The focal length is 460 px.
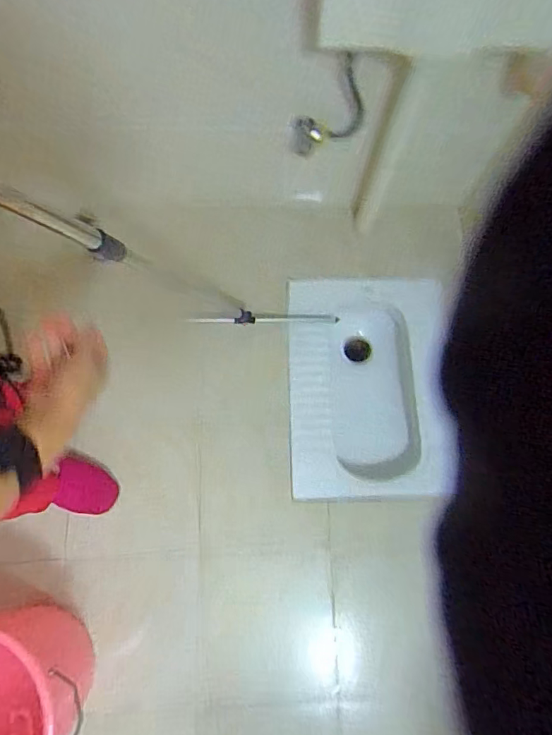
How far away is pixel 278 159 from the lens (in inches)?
40.50

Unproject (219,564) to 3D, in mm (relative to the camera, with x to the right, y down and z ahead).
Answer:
(-124, 437, 1013)

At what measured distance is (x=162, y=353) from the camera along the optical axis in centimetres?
108.6

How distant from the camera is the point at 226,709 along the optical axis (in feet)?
3.12

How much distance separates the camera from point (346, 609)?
993 millimetres

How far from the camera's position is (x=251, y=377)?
43.40 inches

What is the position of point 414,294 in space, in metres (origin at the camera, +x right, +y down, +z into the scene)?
(0.359, -0.190, 1.190)

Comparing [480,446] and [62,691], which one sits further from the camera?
[480,446]

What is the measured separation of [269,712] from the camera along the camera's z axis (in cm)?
94.6

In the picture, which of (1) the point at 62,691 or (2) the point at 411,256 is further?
(2) the point at 411,256

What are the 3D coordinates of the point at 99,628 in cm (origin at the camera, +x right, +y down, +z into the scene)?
(-37.1, 54.9, 95.9)

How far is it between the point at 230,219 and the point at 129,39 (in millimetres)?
445

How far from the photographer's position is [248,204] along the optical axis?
1.16 meters

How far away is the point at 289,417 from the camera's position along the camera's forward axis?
1083 mm

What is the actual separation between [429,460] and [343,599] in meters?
0.38

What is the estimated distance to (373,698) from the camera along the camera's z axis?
98.4 cm

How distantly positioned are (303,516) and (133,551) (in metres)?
0.39

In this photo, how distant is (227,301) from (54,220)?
648mm

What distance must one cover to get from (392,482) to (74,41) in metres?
1.10

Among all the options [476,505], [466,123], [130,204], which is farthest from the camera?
[130,204]

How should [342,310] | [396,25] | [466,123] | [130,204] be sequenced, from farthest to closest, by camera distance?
1. [342,310]
2. [130,204]
3. [466,123]
4. [396,25]

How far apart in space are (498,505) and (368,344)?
52.5cm

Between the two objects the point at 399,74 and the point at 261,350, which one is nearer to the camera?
the point at 399,74
